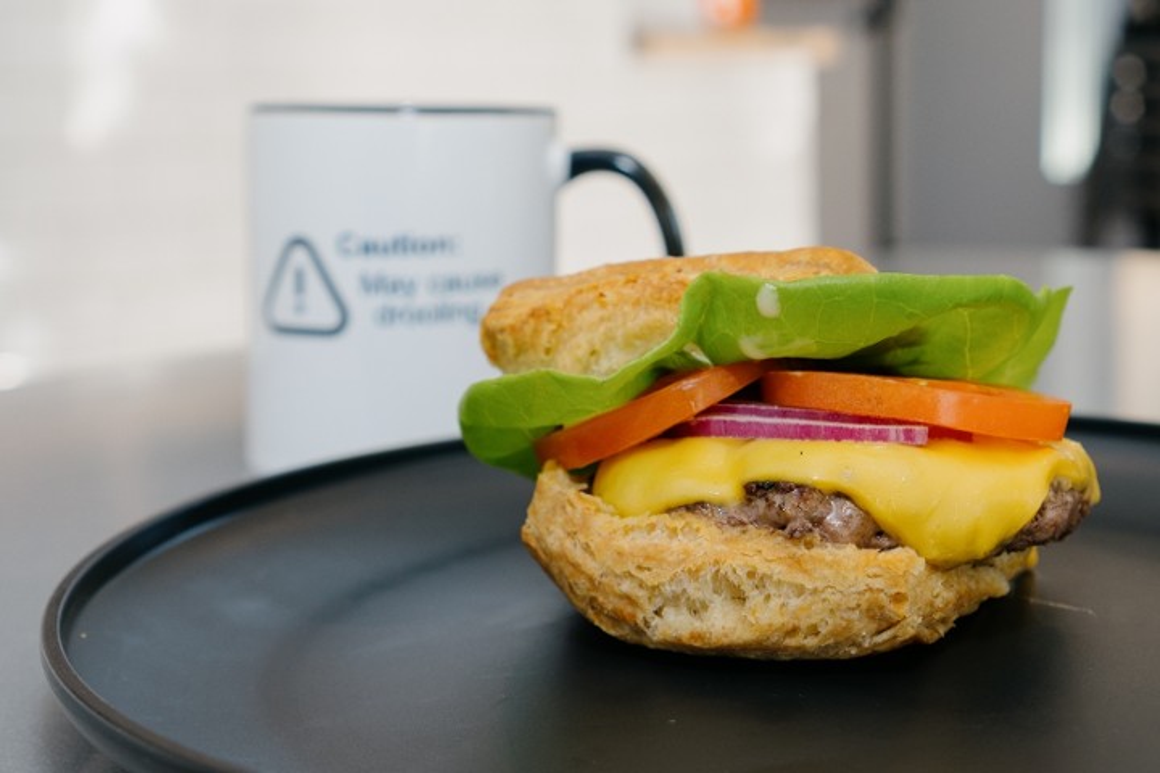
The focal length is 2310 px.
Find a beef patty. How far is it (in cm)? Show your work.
Location: (861, 525)
Edge pixels: (677, 509), (1080, 519)
Apparent size = √((1080 - 677)² + (519 - 509)²) = 403 px
Actual size ≈ 7.5 cm
Distance = focal length × actual size / apparent size = 2310 × 7.5 / 403 = 43.0 cm
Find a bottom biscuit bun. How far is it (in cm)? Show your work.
Location: (745, 583)
Edge pixels: (527, 545), (1006, 593)
Apparent size = √((1006 - 527)² + (593 - 545)²) = 481 px
Actual size ≈ 9.0 cm
Distance = focal length × actual size / apparent size = 2310 × 9.0 / 481 = 43.2 cm
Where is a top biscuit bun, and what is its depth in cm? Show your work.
Location: (622, 308)
Edge pixels: (484, 343), (857, 256)
Apparent size = √((857 - 484)² + (343 - 256)²) = 383 px
Actual size ≈ 7.4 cm
Distance = focal length × actual size / apparent size = 2310 × 7.4 / 383 = 44.6 cm
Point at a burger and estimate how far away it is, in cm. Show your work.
Location: (778, 445)
Edge pixels: (459, 421), (1093, 469)
Apparent size = √((1093 - 459)² + (469 - 421)²) = 636 px
Actual size ≈ 12.0 cm
Distance = focal length × actual size / apparent size = 2310 × 12.0 / 636 = 43.6 cm
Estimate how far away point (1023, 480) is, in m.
0.43
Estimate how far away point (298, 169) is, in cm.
55.4
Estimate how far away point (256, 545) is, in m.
0.47
